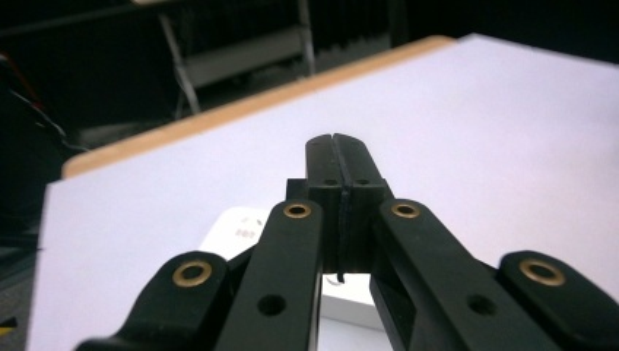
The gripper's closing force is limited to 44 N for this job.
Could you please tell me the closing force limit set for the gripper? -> 44 N
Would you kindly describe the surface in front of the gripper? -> It is a flat white tabletop with a light wood-coloured edge.
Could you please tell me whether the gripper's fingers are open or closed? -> The gripper's fingers are closed, with their tips together.
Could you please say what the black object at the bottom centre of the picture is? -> A robot gripper
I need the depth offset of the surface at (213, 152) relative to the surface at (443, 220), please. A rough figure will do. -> 13 cm behind.
